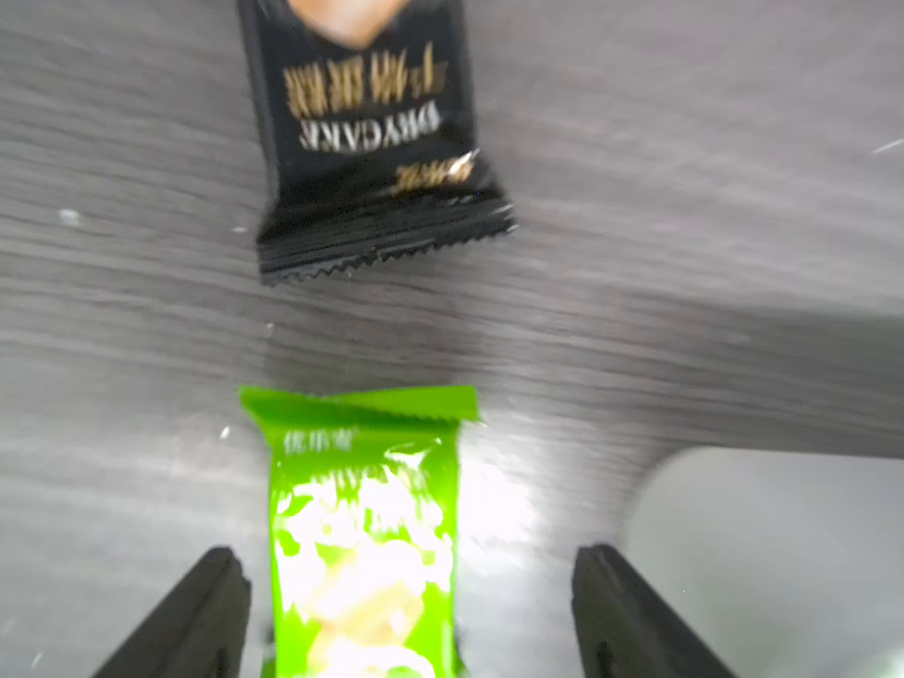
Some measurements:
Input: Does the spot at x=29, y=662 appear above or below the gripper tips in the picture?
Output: The spot at x=29, y=662 appears below the gripper tips in the picture.
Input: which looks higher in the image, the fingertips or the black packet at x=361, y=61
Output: In the image, the black packet at x=361, y=61 appears higher than the fingertips.
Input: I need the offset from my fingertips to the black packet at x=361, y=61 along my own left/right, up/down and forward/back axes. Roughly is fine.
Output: Go 7 millimetres left, 80 millimetres up and 47 millimetres forward.
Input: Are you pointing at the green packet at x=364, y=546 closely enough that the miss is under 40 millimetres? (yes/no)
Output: yes
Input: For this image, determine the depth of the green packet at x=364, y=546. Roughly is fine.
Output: Its depth is about 119 millimetres.
